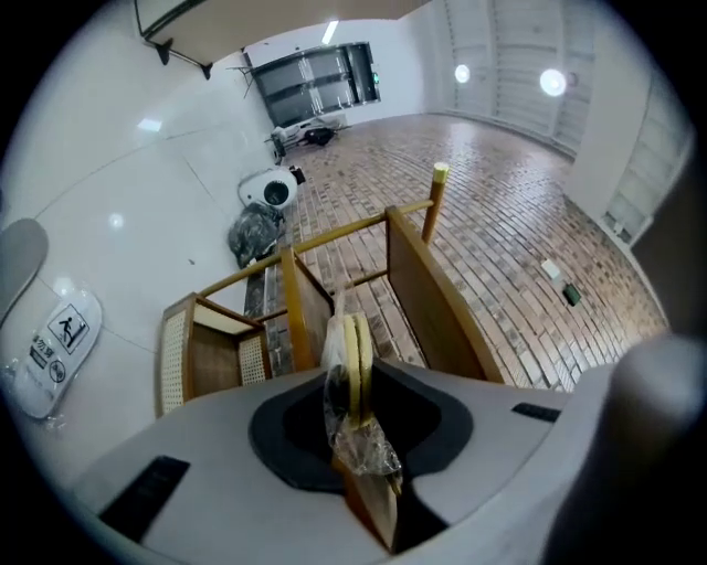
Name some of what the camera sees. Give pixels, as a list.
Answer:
- slippers (356, 353)

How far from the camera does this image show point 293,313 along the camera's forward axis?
0.236 meters

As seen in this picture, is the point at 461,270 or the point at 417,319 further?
the point at 461,270

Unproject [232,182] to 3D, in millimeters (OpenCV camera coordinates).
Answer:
(-867, -690, 928)

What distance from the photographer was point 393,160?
4.624 feet

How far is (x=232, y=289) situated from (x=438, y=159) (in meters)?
1.910

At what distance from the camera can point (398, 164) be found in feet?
4.366

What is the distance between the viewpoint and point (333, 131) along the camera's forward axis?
2.318 m

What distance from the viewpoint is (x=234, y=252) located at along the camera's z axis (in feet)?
2.442

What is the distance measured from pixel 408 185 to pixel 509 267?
0.849m

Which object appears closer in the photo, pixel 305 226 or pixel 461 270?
pixel 461 270

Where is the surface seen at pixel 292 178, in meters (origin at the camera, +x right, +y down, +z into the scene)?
(-0.455, -0.737, 1.060)

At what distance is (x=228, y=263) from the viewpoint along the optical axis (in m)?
0.711

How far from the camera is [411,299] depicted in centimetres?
37.2

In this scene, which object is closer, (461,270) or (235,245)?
(461,270)

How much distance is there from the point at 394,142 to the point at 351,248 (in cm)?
199.6

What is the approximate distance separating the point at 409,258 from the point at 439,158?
1.673 meters

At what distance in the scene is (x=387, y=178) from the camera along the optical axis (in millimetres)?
1195
